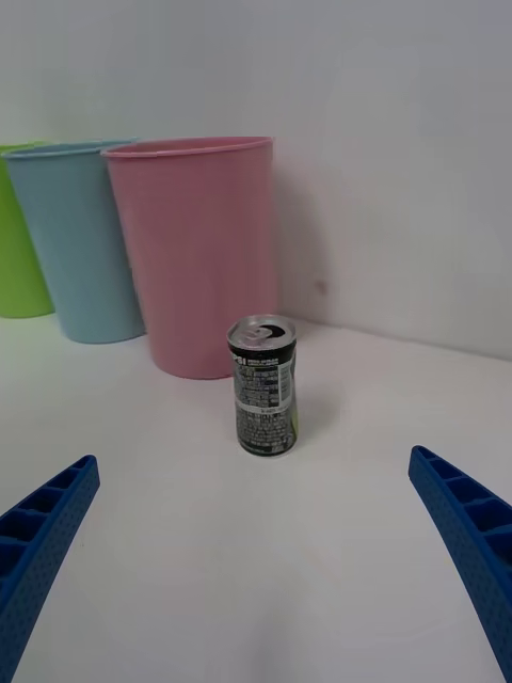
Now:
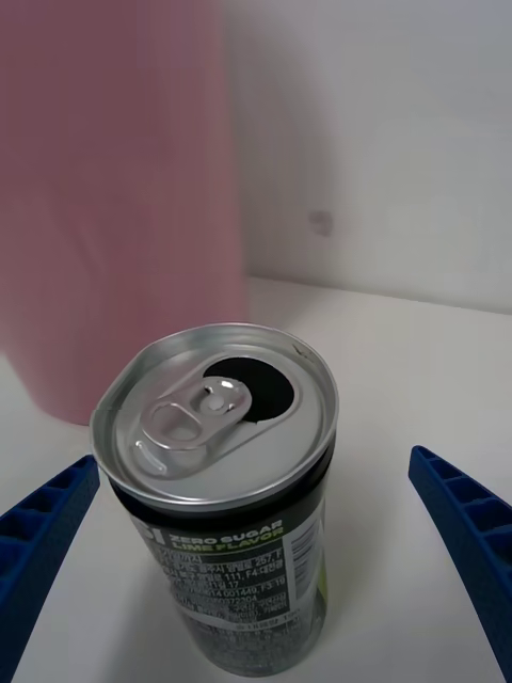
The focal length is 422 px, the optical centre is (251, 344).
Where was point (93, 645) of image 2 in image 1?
[199, 446]
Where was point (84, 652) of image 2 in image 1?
[196, 447]
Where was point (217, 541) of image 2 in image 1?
[260, 362]
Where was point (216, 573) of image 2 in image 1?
[258, 377]
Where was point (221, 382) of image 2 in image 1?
[263, 328]
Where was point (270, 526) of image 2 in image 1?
[274, 359]
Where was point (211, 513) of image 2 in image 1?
[260, 352]
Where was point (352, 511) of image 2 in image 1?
[315, 415]
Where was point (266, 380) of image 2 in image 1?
[277, 329]
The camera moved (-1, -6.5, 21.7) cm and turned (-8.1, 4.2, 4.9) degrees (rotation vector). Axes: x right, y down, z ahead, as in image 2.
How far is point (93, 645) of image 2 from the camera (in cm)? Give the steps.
Same point in image 1: (199, 446)
Lens distortion: too large to triangulate
Estimated depth ≈ 14.4 cm
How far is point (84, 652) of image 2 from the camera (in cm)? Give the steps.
Same point in image 1: (196, 447)
Lens distortion: too large to triangulate
Estimated depth ≈ 14.2 cm
